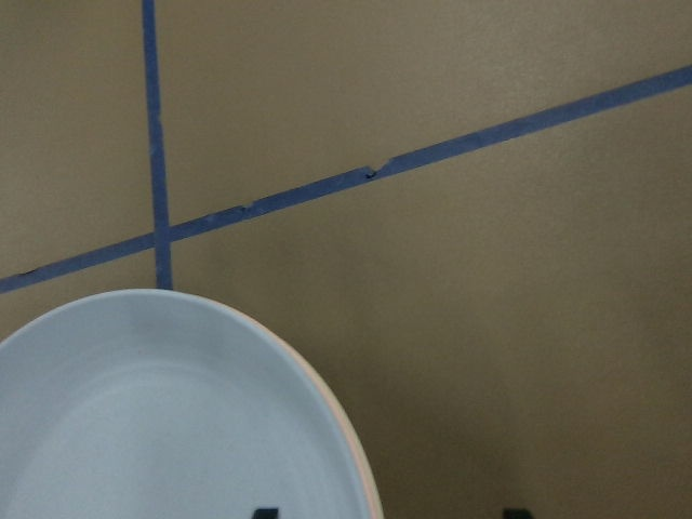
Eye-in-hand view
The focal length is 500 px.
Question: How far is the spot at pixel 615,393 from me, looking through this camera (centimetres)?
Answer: Roughly 20.7 centimetres.

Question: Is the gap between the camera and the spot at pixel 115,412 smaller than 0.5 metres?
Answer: Yes.

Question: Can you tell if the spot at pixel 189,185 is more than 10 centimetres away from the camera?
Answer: Yes.

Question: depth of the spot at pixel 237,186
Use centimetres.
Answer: I'd estimate 28.8 centimetres.

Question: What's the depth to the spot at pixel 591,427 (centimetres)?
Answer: I'd estimate 20.6 centimetres.

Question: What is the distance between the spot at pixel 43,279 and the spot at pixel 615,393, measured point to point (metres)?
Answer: Straight line: 0.316 metres.

